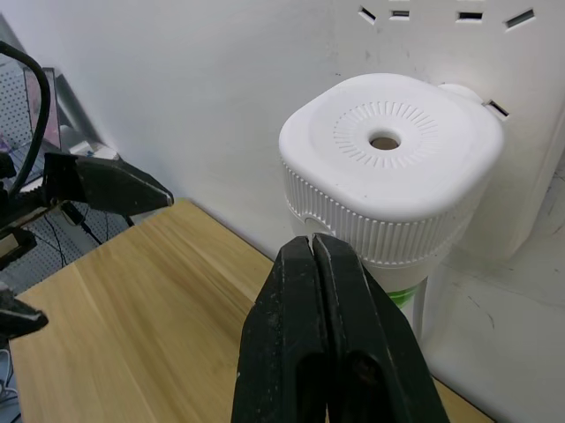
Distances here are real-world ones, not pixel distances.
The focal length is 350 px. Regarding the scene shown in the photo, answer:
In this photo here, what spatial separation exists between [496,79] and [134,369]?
0.385 metres

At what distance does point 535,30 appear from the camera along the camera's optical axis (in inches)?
4.15

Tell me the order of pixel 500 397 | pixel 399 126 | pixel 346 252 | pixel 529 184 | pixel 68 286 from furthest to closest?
pixel 68 286 → pixel 500 397 → pixel 529 184 → pixel 399 126 → pixel 346 252

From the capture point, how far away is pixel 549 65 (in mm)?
107

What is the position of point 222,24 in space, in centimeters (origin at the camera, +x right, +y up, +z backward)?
(-4.6, 14.1, -25.6)

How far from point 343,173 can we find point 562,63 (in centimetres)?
7.9

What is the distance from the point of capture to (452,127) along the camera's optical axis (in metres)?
0.098

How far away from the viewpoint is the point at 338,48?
7.33 inches

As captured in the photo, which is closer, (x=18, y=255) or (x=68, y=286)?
(x=18, y=255)

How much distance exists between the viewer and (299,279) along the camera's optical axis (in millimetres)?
72

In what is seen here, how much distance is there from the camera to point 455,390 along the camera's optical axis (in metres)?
0.295

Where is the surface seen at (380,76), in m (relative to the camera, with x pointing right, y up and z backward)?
(0.033, 0.046, -0.117)

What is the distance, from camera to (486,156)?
0.090m

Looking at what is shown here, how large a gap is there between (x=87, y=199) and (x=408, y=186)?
166 millimetres

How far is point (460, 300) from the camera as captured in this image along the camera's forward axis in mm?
233

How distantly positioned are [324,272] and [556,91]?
100 millimetres

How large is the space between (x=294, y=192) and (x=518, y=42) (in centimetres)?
8.9

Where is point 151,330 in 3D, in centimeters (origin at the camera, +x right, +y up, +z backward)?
(-14.8, -13.4, -38.5)

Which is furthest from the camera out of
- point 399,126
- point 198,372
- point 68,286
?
point 68,286

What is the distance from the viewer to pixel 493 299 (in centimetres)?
20.9

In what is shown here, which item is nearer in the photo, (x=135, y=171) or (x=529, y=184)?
(x=529, y=184)

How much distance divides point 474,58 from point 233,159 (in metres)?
0.286

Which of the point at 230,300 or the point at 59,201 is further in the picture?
the point at 230,300
